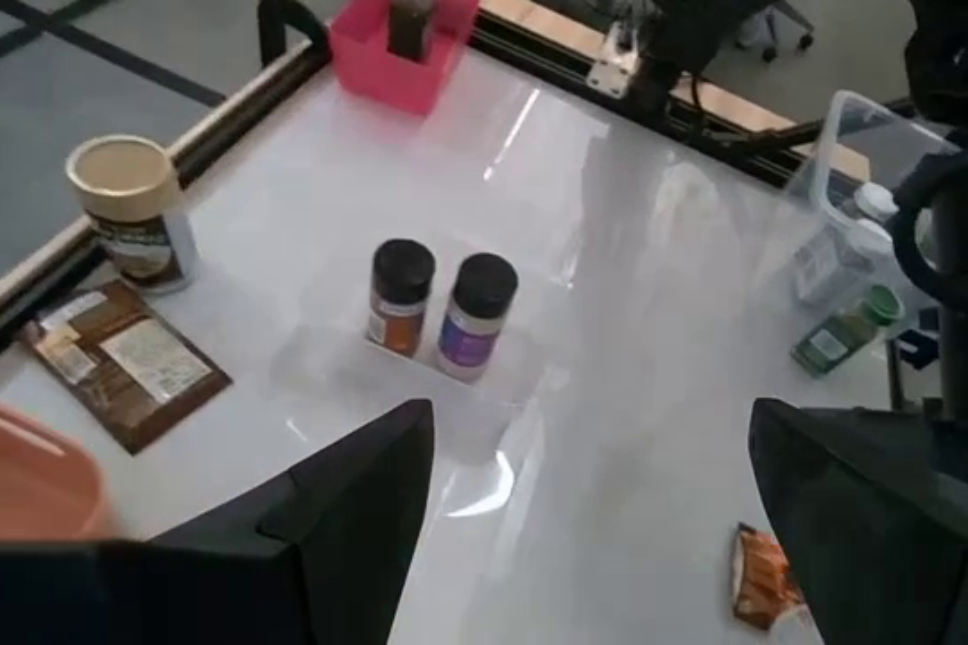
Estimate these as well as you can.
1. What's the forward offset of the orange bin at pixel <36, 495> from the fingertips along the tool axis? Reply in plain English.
For the fingertips to be even with the orange bin, the arm must advance 20.5 cm.
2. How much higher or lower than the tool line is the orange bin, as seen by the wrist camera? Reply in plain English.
On the wrist cam picture, the orange bin is away from where the fingers aim, vertically, by 16.7 cm down.
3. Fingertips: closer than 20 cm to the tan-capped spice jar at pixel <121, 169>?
nope
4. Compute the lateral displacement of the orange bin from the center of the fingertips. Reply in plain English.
Measured left/right from the fingertips, the orange bin sits 33.0 cm to the left.
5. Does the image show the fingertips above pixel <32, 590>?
Yep.
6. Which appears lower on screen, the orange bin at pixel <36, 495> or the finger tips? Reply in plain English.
The orange bin at pixel <36, 495> is lower in the image.
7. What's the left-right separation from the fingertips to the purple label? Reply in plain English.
I need to move sideways to line up with the purple label, and the move is 7.2 cm to the left.
